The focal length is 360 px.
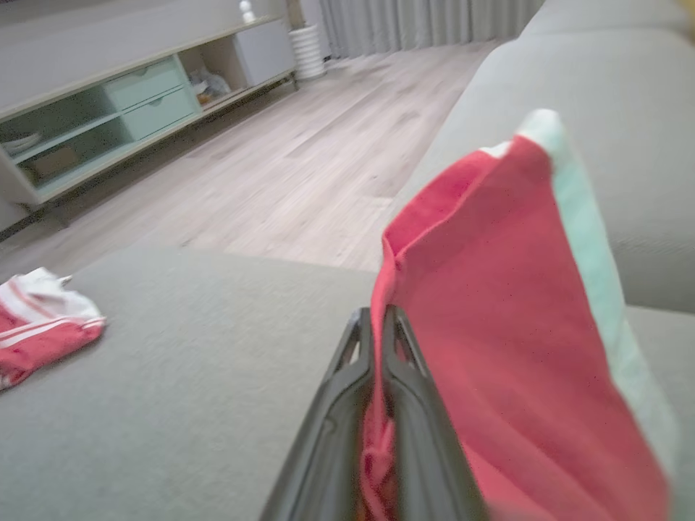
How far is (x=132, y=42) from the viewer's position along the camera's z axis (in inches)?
86.62

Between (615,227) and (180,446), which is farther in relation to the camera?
(615,227)

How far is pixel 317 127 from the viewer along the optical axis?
205.2 centimetres

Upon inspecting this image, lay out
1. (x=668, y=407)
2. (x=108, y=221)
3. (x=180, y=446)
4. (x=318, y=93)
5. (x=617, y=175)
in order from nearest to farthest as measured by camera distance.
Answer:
(x=668, y=407) → (x=180, y=446) → (x=617, y=175) → (x=108, y=221) → (x=318, y=93)

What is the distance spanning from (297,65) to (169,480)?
3.297 m

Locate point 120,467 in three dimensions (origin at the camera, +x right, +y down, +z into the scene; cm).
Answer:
(-15.6, 14.2, 24.1)

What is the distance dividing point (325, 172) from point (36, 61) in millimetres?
1563

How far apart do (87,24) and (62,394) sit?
2.431m

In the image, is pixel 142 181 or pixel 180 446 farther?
pixel 142 181

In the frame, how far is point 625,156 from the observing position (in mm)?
440

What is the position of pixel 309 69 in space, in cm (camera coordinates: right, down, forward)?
(-30.6, -156.1, 307.5)

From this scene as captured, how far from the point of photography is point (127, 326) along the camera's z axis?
1.235 ft

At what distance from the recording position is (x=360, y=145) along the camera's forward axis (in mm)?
1693

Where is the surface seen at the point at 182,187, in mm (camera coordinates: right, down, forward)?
(-789, -350, 1804)

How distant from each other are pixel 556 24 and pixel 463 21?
79.25 inches

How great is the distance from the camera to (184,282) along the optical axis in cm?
42.7

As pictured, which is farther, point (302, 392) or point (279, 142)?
point (279, 142)

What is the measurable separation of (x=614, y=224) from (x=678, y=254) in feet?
0.223

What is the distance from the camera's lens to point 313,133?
2001mm

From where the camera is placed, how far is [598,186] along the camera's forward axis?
40.9 cm

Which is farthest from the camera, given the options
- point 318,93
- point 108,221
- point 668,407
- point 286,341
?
point 318,93

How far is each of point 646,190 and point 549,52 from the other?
69.0 centimetres

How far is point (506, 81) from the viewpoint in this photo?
0.780 m
